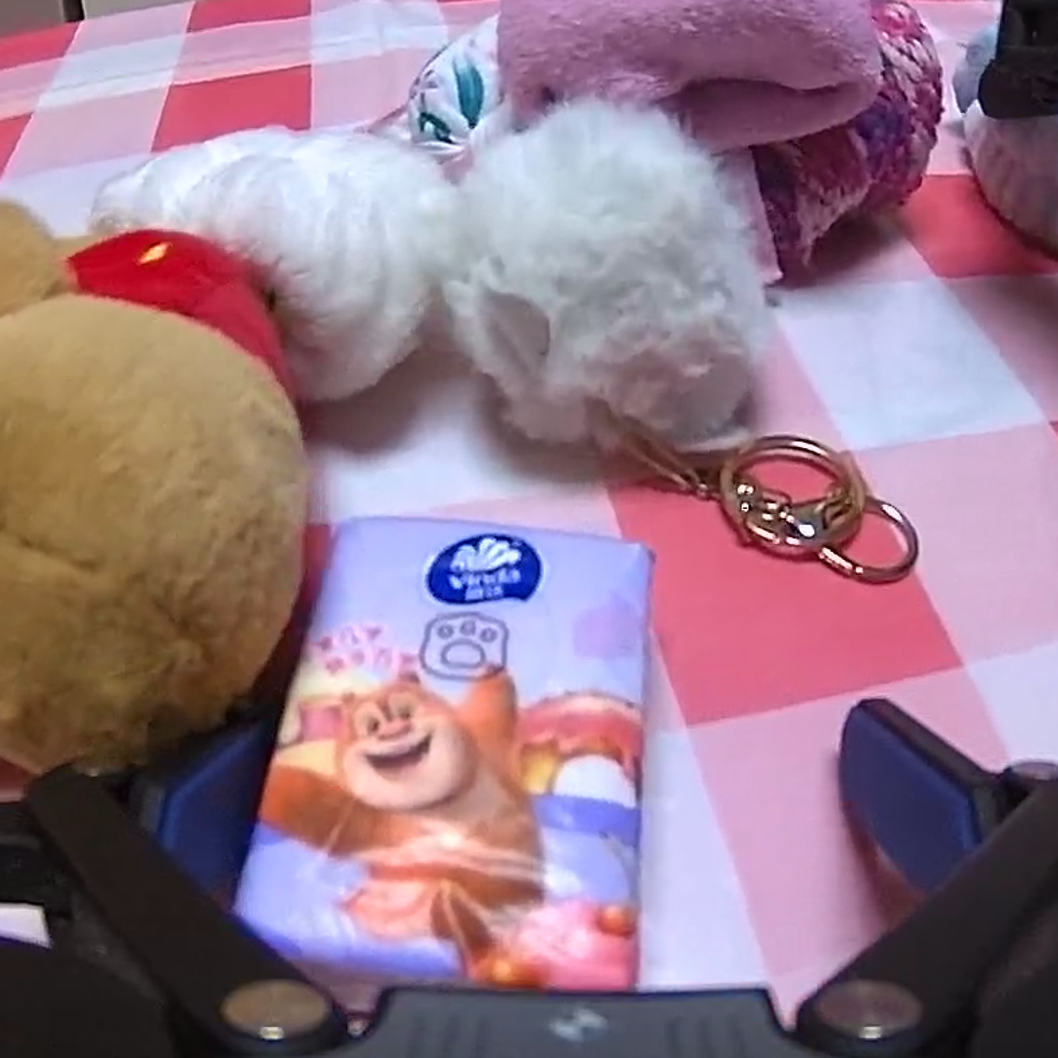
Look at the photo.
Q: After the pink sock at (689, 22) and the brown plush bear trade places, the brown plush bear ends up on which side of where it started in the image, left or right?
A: right
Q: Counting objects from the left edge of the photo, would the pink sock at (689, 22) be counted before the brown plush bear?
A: no
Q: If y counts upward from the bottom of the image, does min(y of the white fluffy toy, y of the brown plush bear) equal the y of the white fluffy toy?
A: no
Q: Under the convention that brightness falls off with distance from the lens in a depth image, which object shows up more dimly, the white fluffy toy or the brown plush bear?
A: the white fluffy toy
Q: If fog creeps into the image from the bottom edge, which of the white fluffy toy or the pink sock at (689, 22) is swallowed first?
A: the white fluffy toy
